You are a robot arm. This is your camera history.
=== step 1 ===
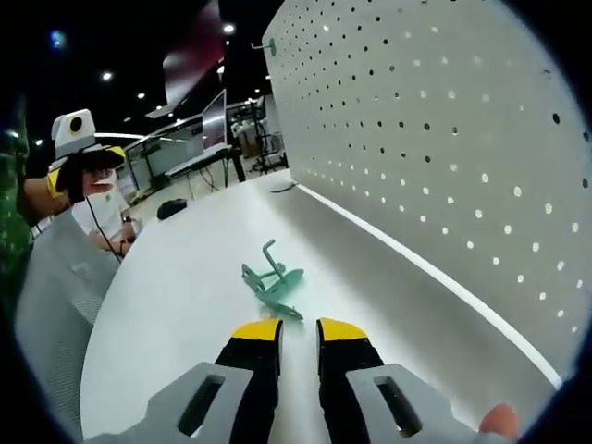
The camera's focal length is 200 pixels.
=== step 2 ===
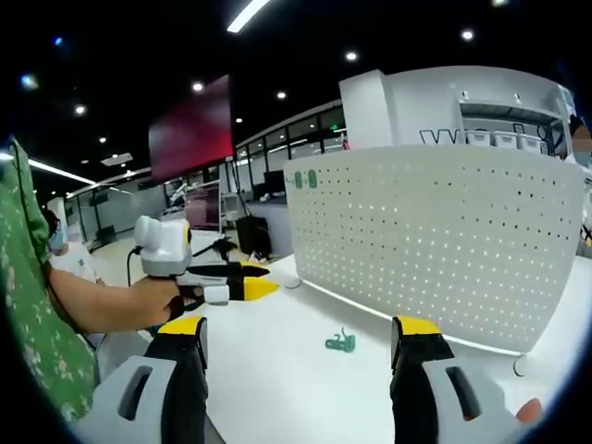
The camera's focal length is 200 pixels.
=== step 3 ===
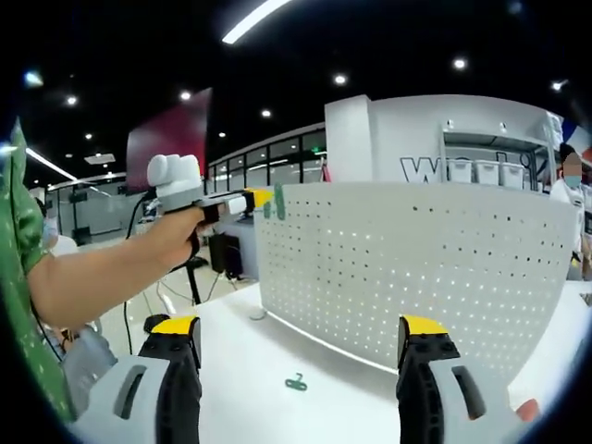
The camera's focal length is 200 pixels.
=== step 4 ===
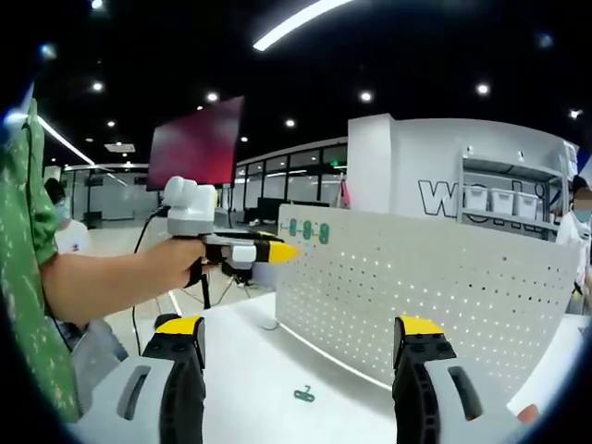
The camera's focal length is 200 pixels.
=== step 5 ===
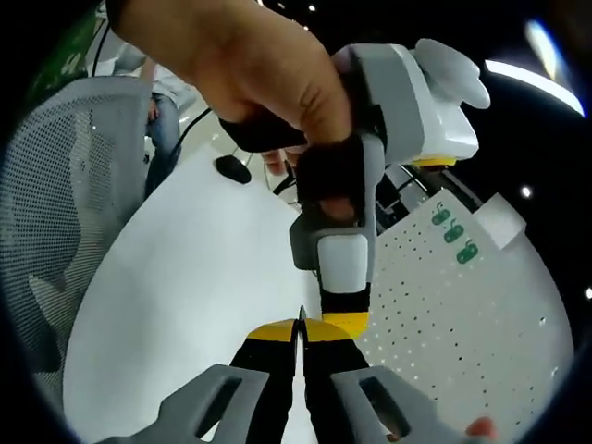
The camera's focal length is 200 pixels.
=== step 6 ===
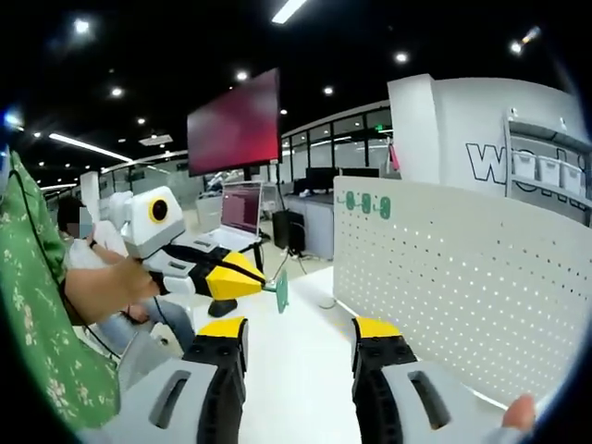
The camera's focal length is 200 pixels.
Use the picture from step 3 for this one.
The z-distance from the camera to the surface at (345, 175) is 261 cm.
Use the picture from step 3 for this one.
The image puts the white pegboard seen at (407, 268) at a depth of 27 cm.
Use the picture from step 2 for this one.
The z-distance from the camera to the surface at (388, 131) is 212 cm.
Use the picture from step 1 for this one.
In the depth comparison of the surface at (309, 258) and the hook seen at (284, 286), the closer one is the hook seen at (284, 286).
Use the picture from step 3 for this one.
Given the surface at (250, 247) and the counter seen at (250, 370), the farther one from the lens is the surface at (250, 247).
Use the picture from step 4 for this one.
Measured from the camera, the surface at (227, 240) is 24 cm away.
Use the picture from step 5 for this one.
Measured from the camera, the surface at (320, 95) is 6 cm away.
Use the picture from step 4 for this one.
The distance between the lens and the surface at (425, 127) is 206 cm.
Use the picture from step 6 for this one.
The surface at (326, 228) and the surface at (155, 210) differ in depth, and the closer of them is the surface at (155, 210).
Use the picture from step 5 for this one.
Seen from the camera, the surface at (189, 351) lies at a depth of 17 cm.
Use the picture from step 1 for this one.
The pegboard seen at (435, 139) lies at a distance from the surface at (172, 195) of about 520 cm.
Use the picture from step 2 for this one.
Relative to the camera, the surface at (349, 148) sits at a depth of 256 cm.
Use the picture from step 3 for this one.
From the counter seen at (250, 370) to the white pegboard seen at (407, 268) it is 37 cm.
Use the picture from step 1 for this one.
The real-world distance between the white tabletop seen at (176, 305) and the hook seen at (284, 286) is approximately 12 cm.
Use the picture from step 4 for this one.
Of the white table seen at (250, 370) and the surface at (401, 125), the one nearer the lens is the white table seen at (250, 370).
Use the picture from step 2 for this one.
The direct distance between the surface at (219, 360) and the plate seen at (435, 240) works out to 47 cm.
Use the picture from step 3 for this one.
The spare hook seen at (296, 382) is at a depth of 29 cm.
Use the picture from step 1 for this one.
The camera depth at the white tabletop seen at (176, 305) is 17 cm.
